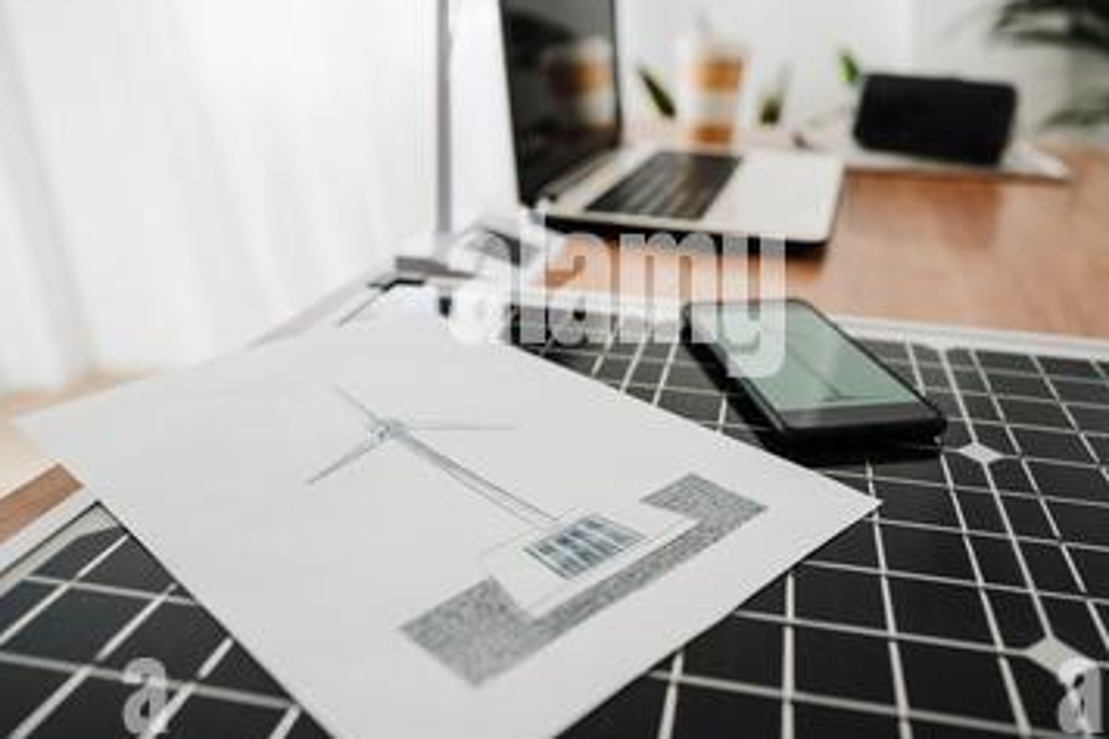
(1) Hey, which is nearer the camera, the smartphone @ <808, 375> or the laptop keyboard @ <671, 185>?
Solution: smartphone
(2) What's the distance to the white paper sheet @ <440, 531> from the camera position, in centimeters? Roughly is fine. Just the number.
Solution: 34
